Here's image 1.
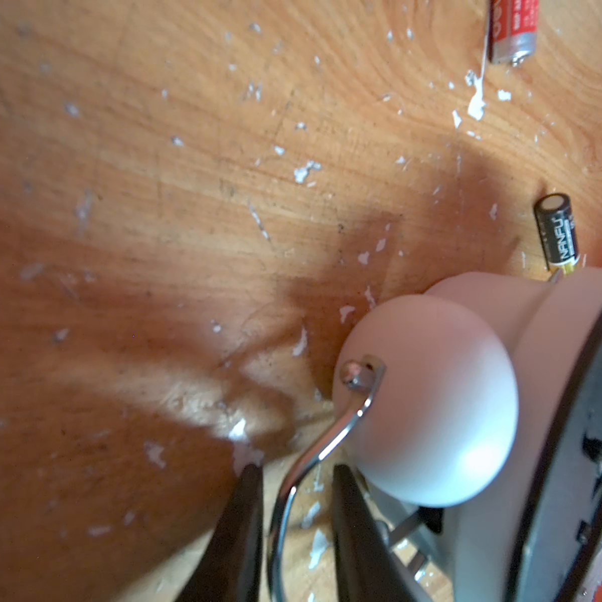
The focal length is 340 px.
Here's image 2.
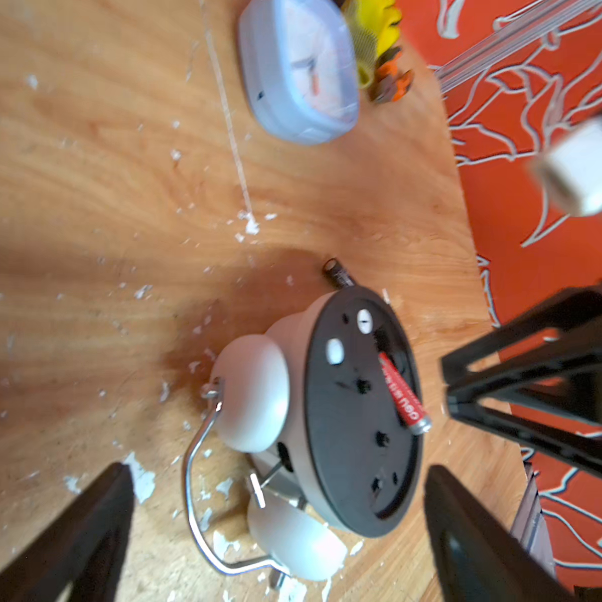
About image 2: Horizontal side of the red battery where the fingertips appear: left
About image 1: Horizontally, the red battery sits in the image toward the right.
